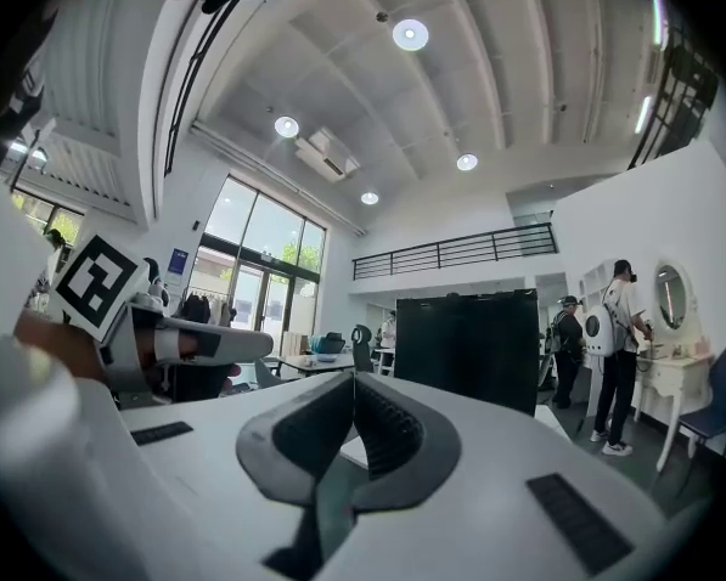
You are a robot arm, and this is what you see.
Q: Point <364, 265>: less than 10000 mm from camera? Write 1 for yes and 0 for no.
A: 1
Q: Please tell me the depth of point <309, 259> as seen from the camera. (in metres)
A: About 5.711 m.
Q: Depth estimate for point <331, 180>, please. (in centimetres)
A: About 483.0 cm.
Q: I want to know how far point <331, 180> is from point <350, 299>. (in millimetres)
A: About 3961 mm.
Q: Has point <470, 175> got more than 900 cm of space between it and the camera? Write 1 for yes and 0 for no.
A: 0
